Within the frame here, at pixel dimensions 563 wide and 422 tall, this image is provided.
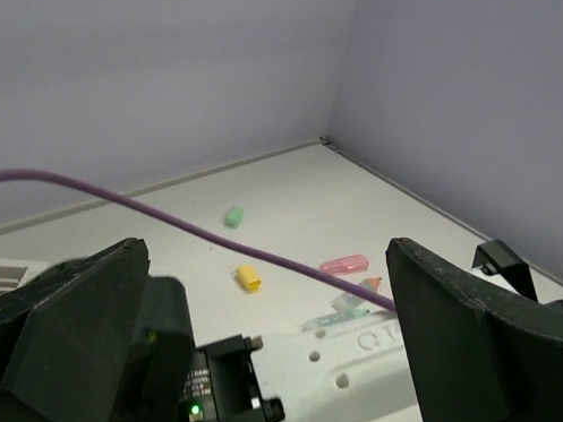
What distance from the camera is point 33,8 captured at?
582 mm

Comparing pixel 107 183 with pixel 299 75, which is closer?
pixel 107 183

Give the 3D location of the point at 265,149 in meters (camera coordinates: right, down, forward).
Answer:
(-0.038, -0.145, 1.047)

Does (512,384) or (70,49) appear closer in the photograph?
(512,384)

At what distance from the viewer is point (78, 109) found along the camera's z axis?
0.697 metres

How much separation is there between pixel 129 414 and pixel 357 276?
0.543 meters

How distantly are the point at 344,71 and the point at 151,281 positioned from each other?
0.973m

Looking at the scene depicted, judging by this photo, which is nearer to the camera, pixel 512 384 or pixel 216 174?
pixel 512 384

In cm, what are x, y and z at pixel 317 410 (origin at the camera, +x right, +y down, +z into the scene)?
(1.9, 10.7, 24.1)

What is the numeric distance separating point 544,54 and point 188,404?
797 mm

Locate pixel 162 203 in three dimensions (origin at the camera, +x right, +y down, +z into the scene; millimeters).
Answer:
(-213, -14, 794)

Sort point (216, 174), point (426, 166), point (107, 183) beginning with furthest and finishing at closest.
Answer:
point (426, 166)
point (216, 174)
point (107, 183)

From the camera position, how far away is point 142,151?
0.819 meters

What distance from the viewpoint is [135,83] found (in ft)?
2.418

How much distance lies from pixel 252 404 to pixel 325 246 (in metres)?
0.531

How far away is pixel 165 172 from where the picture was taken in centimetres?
88.2

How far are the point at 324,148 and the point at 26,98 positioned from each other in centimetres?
65.4

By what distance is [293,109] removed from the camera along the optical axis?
1041 mm

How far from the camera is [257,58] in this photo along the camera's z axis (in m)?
0.887

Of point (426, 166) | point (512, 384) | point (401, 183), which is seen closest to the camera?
point (512, 384)

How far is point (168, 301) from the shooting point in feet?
0.652

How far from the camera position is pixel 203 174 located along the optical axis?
2.981 ft

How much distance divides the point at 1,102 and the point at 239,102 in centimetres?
43.6
